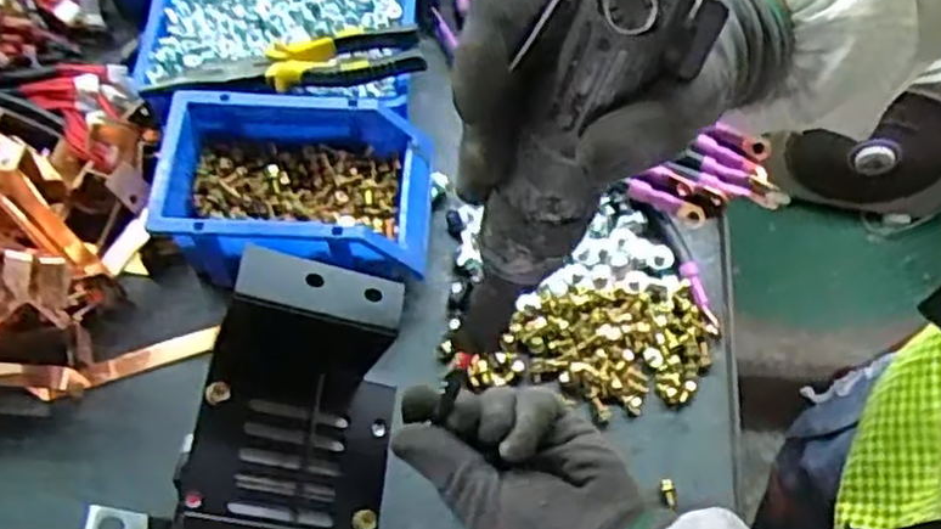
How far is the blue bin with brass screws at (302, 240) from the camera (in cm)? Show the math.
Edges: (152, 186), (432, 186)
Real size ≈ 19.7 cm
Apparent size = 432 - 152 = 280 px
Focal length ≈ 870 px
Distance = focal length × real size / apparent size = 870 × 19.7 / 280 = 61.2 cm
